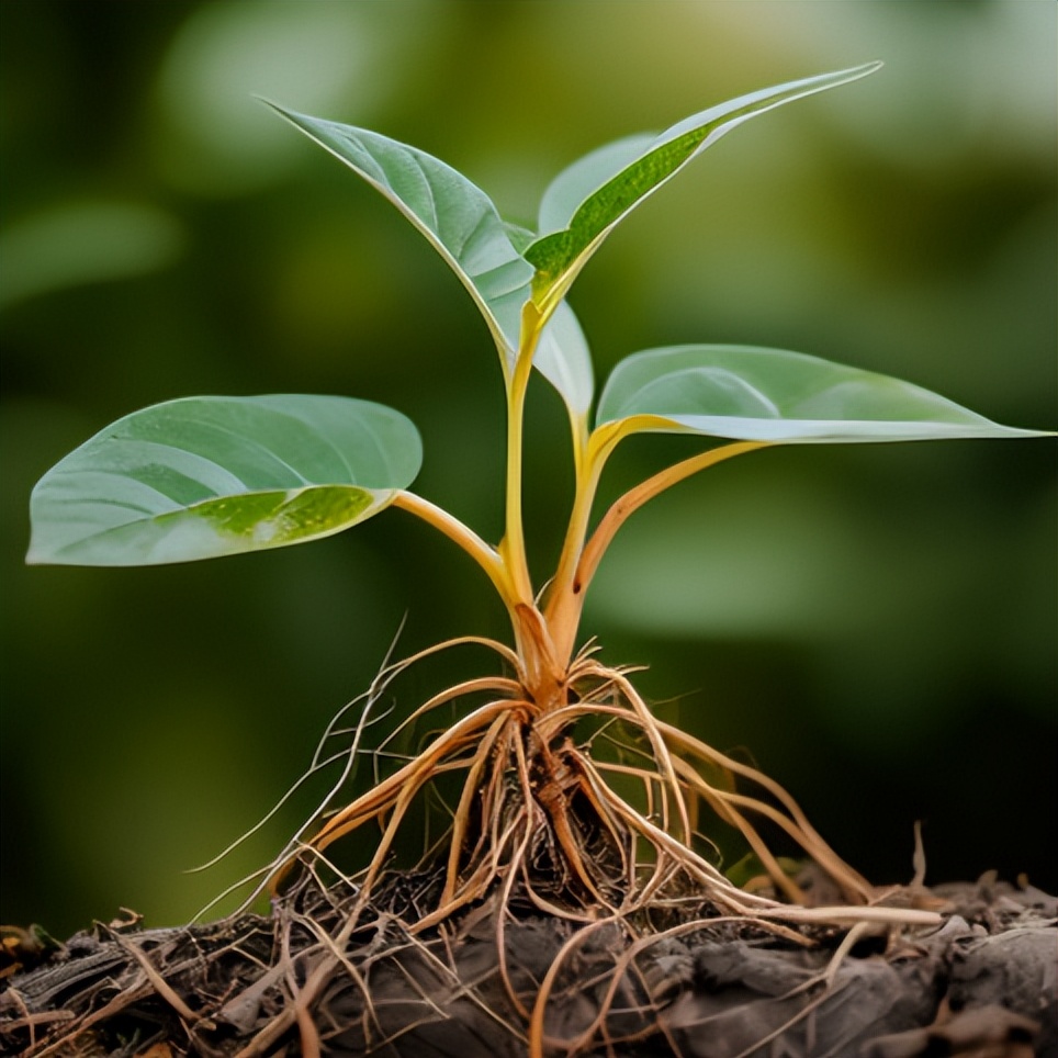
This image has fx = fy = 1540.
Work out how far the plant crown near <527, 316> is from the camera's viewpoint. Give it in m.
roughly 0.22 m
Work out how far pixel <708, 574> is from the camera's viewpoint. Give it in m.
roughly 0.28 m
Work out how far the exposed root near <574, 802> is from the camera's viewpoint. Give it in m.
roughly 0.23 m
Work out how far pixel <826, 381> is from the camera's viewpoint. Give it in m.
roughly 0.25 m
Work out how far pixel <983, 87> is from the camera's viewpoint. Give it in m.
roughly 0.28 m
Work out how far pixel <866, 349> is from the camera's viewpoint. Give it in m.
roughly 0.28 m
